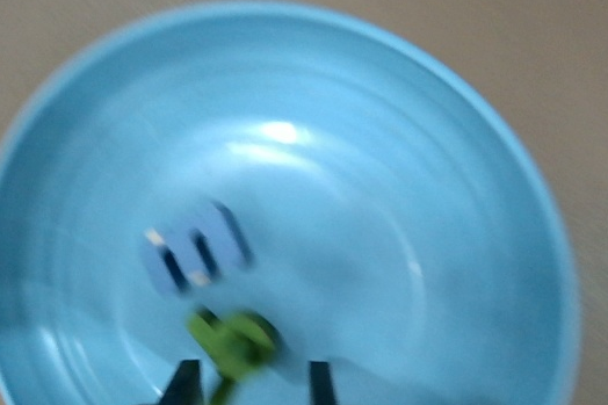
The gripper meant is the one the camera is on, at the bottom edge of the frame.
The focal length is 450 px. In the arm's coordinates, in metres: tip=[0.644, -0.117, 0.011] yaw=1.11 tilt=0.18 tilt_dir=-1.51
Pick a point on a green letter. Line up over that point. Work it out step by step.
Green letter: pixel (237, 349)
Going straight down, the gripper lands at: (256, 392)
Gap right in the image ≈ -0.005 m
Gap up in the image ≈ 0.019 m
Image right, in the arm's axes = (cos(yaw), sin(yaw)) = (cos(1.11), sin(1.11)) = (0.445, 0.896)
Image up, in the arm's axes = (-sin(yaw), cos(yaw)) = (-0.896, 0.445)
Move = gap right · image right + gap up · image up = -0.005 · (0.445, 0.896) + 0.019 · (-0.896, 0.445) = (-0.019, 0.004) m
New position = tip + move = (0.644, -0.117) + (-0.019, 0.004) = (0.625, -0.113) m
Distance to move = √((-0.019)² + 0.004²) = 0.019 m
Lined up already (within 0.02 m)? 0.019 < 0.02, so yes
